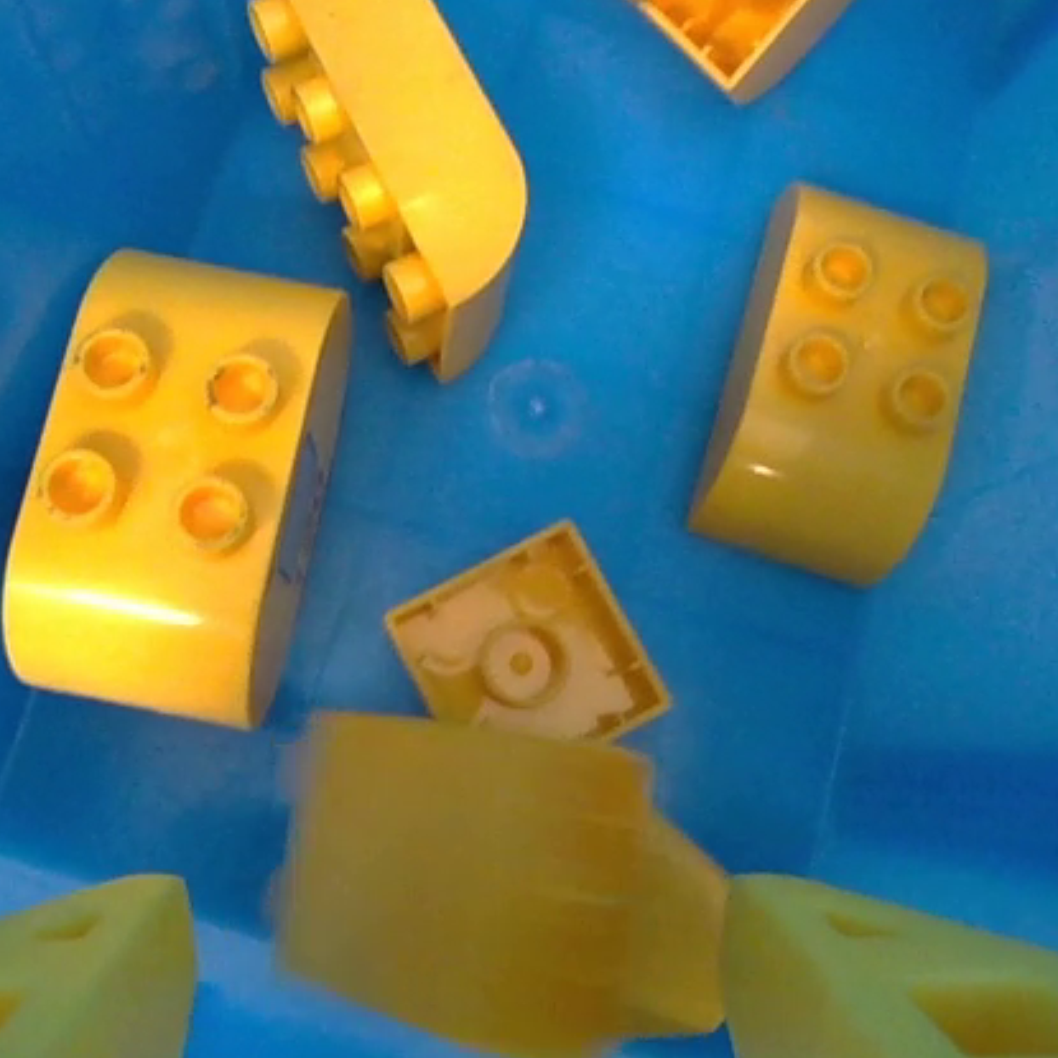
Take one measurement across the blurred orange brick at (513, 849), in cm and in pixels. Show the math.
Real size ≈ 3.1 cm
Edges: (490, 1053), (527, 736)
Apparent size = √((527 − 490)² + (1053 − 736)²) = 319 px
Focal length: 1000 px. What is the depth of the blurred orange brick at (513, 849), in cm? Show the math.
Distance from the camera = focal length × real size / apparent size = 1000 × 3.1 / 319 = 9.7 cm
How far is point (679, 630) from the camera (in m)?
0.16
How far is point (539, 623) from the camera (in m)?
0.16
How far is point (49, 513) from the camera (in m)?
0.12
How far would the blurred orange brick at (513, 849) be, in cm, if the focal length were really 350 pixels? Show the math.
Distance from the camera = focal length × real size / apparent size = 350 × 3.1 / 319 = 3.4 cm
